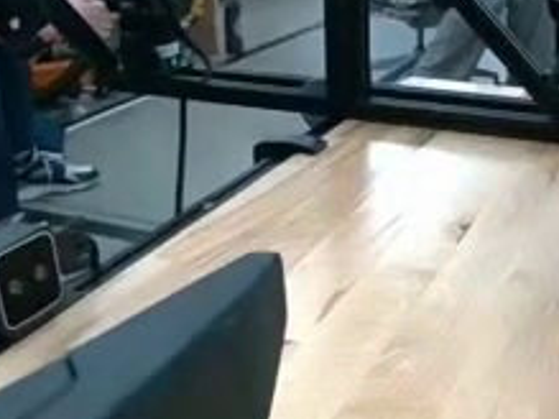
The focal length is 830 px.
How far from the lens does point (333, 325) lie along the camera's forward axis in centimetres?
43.3

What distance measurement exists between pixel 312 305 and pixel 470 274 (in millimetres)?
93

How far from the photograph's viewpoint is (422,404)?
370 millimetres

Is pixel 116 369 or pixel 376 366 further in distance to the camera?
pixel 376 366

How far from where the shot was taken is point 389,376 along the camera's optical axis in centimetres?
39.2

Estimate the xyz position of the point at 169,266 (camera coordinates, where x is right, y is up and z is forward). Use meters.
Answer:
(-0.060, -0.032, 0.504)

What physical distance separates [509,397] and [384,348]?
0.226 feet

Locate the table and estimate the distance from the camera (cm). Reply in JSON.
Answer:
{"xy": [381, 315], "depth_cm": 43.9}

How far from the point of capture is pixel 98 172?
7.784 feet

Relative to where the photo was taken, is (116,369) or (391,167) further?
(391,167)

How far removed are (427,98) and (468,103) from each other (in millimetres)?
45

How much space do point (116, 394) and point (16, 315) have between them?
1.371ft

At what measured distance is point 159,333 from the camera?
83 mm

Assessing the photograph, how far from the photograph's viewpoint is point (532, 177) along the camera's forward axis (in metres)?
0.573

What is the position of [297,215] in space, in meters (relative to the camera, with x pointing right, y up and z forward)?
(0.014, -0.004, 0.549)

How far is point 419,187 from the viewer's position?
0.575 m

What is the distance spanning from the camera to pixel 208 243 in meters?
0.526
